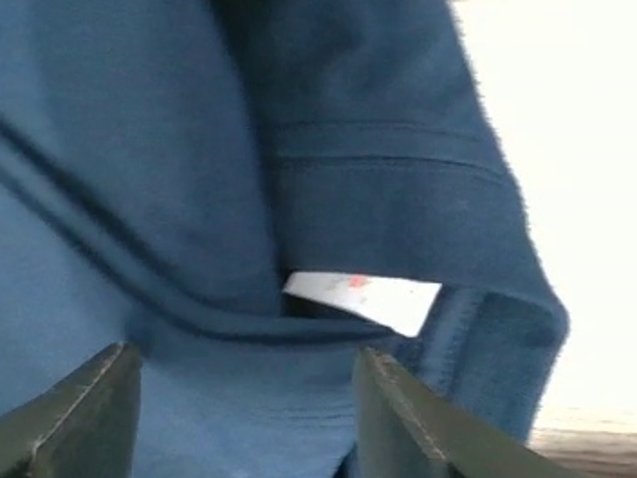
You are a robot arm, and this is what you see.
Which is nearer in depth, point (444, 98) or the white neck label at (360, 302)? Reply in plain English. Between point (444, 98) and the white neck label at (360, 302), the one that comes first in depth is point (444, 98).
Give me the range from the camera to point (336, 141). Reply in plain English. Relative to the camera, point (336, 141) sits at a depth of 5.5 inches.
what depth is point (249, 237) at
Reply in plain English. From the viewpoint of this photo, point (249, 237) is 5.9 inches away.
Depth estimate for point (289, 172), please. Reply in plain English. Point (289, 172) lies at roughly 5.6 inches from the camera.
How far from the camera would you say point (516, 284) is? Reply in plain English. Along the camera's viewing axis, point (516, 284) is 5.7 inches out.
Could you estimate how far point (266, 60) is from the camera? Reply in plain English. The camera sees point (266, 60) at a depth of 5.5 inches.
